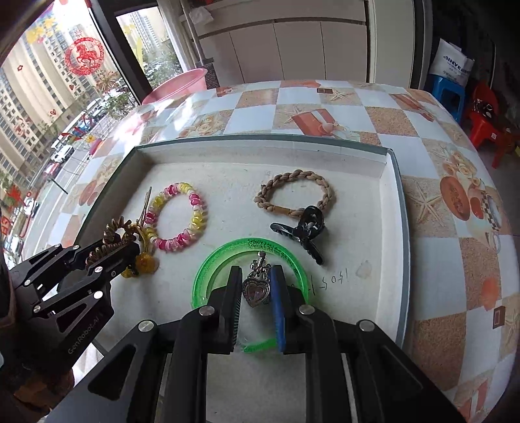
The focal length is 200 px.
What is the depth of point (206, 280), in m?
0.130
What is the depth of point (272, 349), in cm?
10.6
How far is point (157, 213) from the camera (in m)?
0.183
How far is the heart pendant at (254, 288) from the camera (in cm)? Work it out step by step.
Real span: about 1.8 cm
Opposite edges: (247, 277), (263, 301)
Apparent span = sqrt((263 - 247)^2 + (301 - 277)^2) = 29 px
Distance from the camera = focal length * real span / apparent span = 200 * 1.8 / 29 = 12.4 cm
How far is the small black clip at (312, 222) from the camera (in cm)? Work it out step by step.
Real span: about 2.4 cm
Opposite edges: (298, 241), (321, 211)
Apparent span = sqrt((321 - 298)^2 + (241 - 211)^2) = 38 px
Distance from the camera = focal length * real span / apparent span = 200 * 2.4 / 38 = 12.6 cm
